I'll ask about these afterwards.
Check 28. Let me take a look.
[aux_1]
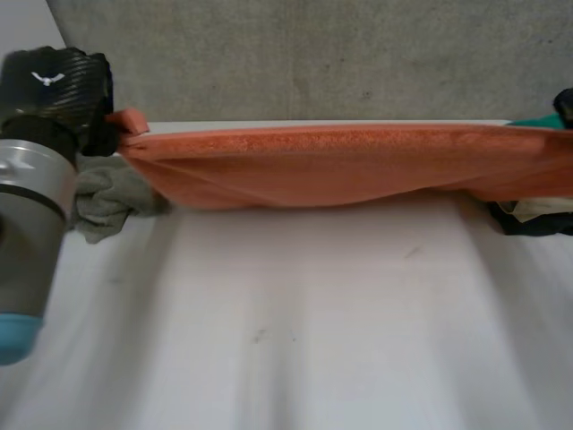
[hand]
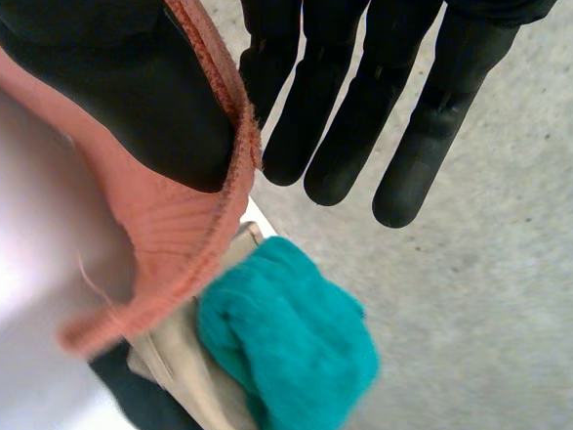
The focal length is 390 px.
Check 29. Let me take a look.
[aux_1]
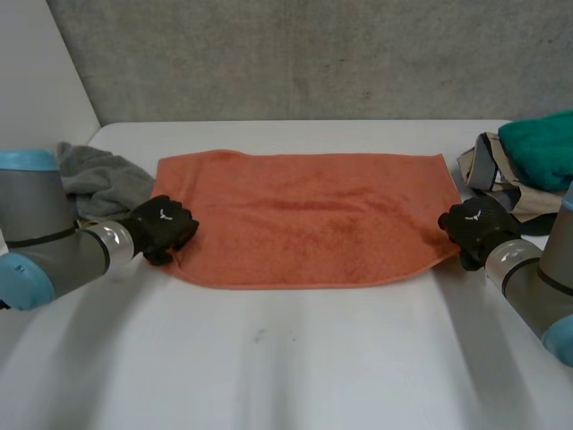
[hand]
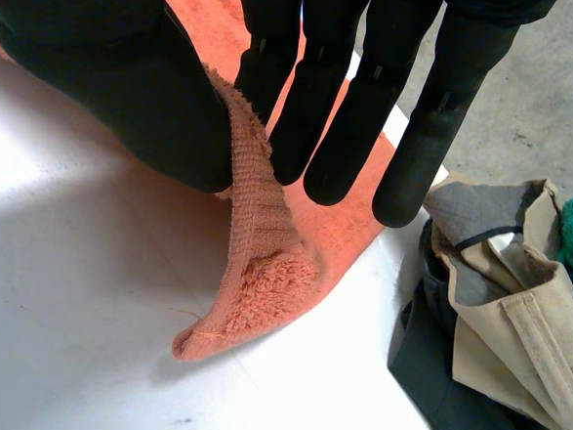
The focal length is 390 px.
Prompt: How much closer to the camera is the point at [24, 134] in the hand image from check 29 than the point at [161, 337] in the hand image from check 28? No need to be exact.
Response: 14 cm

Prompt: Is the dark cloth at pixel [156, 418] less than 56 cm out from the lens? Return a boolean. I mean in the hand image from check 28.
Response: true

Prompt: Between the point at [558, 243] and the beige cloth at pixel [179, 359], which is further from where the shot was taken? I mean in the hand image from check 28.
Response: the point at [558, 243]

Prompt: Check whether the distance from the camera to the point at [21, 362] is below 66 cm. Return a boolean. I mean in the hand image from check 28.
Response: true

